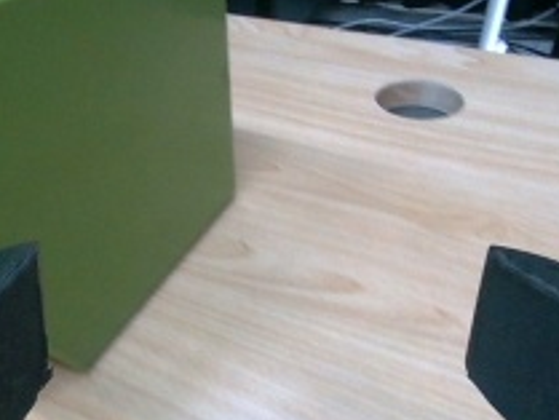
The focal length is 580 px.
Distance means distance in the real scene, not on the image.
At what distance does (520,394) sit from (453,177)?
0.221 meters

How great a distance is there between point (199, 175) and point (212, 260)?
0.124 ft

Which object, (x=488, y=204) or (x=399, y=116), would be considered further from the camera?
(x=399, y=116)

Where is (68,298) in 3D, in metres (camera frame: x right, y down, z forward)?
(-0.067, 0.028, 0.177)

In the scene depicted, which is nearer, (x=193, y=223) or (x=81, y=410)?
(x=81, y=410)

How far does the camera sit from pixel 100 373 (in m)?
0.201

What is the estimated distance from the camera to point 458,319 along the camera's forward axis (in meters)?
0.226

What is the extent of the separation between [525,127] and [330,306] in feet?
0.583

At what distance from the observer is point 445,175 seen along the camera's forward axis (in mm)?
303

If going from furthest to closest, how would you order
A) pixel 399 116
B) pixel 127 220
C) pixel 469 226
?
pixel 399 116, pixel 469 226, pixel 127 220

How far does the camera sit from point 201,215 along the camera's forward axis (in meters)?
0.254

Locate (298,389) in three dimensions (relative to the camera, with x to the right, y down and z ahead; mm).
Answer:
(6, 62, 199)

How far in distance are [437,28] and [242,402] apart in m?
2.038

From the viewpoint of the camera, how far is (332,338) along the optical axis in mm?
217

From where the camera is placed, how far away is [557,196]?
0.289 meters

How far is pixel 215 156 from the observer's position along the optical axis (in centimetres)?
25.1

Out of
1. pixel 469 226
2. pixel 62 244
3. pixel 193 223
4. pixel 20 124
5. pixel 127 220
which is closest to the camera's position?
pixel 20 124

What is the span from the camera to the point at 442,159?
1.034ft

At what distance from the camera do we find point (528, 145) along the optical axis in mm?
326

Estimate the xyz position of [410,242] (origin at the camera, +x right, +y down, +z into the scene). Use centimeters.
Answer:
(5.6, 1.4, 26.2)

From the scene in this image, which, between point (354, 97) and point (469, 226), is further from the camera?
point (354, 97)

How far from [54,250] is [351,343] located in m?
0.111

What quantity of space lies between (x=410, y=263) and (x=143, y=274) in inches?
4.38
